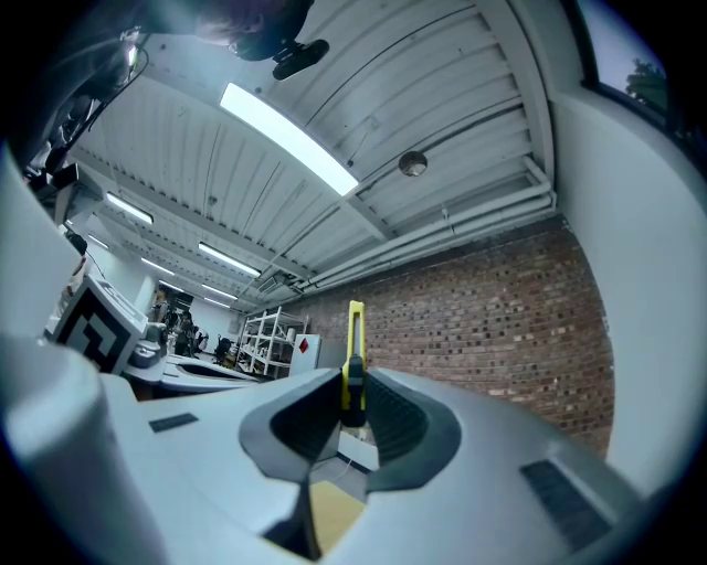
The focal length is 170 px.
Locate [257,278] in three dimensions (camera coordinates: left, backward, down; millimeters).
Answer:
(2367, -3651, -179)

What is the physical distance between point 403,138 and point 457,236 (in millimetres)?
1024

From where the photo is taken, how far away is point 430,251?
174.8 centimetres

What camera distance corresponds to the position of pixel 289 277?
11.120 feet

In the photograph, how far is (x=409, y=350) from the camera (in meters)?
1.591

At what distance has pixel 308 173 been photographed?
1.251m

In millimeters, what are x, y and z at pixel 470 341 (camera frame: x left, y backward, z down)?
(-968, -1234, 476)

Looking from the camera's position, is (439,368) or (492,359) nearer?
(492,359)

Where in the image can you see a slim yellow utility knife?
(351,371)

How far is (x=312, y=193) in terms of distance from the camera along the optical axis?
164.3 centimetres

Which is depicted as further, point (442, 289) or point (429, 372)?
point (442, 289)

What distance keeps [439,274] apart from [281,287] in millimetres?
3252

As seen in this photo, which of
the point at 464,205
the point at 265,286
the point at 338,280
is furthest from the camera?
the point at 265,286

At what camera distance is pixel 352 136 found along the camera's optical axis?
3.524 feet

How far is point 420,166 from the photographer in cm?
90.3

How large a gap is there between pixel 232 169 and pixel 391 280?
2.275 metres

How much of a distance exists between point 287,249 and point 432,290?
2307mm

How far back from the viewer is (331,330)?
2.534m
